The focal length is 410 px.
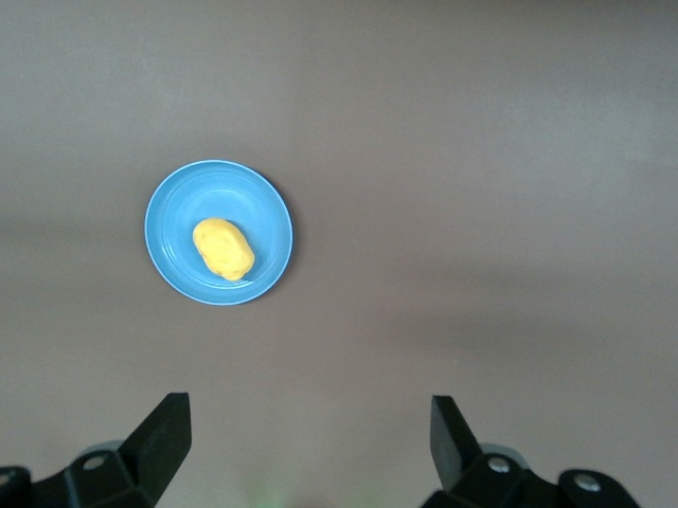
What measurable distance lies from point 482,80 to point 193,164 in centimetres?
38.9

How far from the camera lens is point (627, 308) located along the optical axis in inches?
23.28

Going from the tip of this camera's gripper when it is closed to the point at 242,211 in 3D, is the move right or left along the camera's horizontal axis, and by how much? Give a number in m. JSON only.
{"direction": "left", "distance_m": 0.125}

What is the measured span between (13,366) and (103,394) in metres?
0.138

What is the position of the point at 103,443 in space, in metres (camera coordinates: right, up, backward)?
(-0.376, -0.298, -0.641)

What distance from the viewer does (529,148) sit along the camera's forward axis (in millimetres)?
547

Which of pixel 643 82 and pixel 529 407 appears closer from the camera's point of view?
pixel 643 82

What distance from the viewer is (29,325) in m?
0.599

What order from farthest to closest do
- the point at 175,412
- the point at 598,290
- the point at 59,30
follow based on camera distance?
the point at 598,290, the point at 59,30, the point at 175,412

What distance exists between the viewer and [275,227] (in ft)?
1.823

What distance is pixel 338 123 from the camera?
1.773 feet

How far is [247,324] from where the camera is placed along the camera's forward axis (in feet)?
1.962

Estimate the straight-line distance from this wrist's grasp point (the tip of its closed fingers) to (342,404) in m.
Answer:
0.490

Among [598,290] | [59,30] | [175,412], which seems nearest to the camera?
[175,412]

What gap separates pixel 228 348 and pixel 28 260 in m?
0.310

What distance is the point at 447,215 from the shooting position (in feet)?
1.856

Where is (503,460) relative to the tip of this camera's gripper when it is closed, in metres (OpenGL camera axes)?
(0.053, 0.007, 0.059)

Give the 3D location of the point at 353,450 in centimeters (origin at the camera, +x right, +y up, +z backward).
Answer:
(1.8, -30.6, -64.1)

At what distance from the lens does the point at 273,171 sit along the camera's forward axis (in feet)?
1.815

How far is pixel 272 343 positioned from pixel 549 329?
0.407 meters

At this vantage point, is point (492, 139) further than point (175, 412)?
Yes

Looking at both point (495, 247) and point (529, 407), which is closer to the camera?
point (495, 247)

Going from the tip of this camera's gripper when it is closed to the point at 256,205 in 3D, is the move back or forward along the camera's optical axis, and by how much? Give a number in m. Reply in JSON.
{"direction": "forward", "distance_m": 0.391}

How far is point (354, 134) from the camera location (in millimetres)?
543

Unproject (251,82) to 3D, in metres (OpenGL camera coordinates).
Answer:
(-0.117, 0.226, -0.530)

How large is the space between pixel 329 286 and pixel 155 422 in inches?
18.15

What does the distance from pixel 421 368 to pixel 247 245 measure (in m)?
0.312
